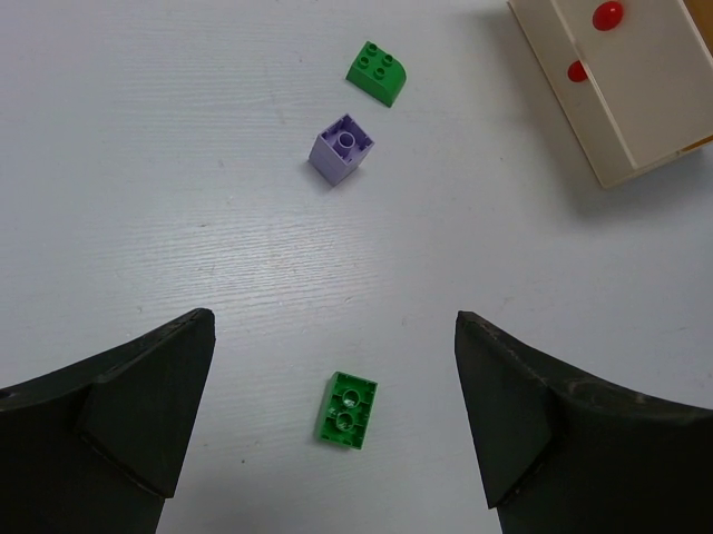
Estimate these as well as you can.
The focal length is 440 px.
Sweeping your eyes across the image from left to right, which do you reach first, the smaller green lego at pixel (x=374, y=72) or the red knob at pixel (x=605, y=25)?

the smaller green lego

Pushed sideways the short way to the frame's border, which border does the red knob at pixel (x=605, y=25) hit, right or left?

right

